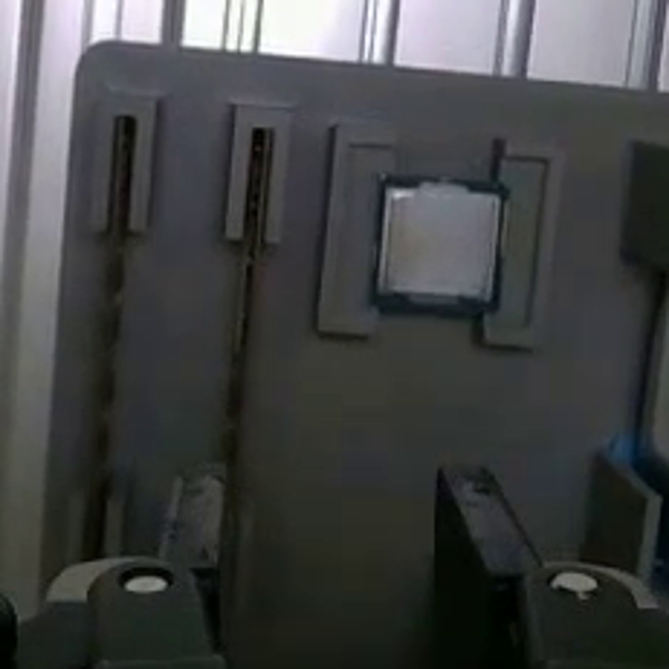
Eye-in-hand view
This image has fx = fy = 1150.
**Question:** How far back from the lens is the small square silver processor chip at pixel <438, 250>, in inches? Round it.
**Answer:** 12 in.

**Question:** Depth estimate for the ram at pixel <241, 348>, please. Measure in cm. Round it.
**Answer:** 32 cm.

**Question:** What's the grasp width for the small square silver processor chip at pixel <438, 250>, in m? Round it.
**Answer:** 0.03 m.

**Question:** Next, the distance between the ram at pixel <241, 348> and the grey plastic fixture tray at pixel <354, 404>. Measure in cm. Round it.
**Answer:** 4 cm.

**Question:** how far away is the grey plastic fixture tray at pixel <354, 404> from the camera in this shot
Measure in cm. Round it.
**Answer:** 33 cm.

